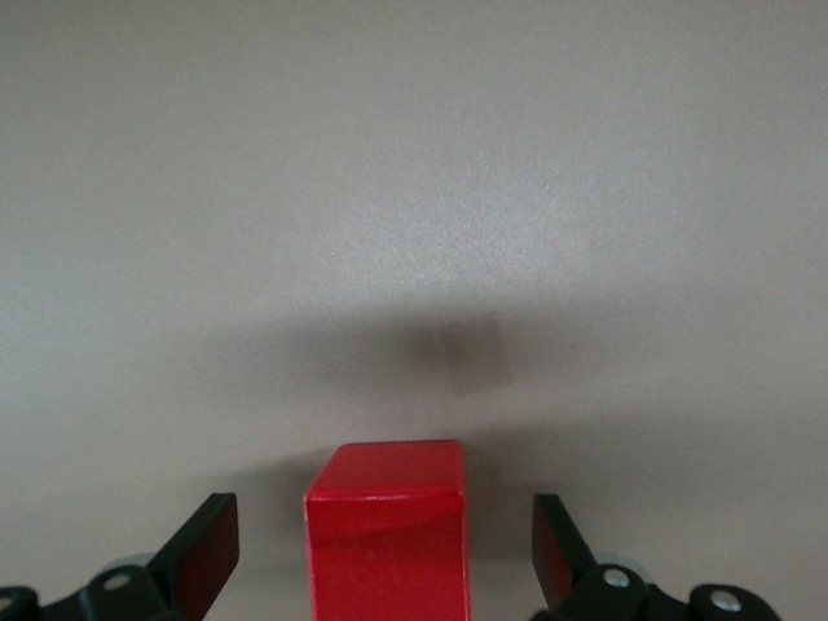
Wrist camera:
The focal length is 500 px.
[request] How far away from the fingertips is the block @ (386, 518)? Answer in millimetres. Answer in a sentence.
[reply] The distance from the fingertips to the block @ (386, 518) is 13 mm.
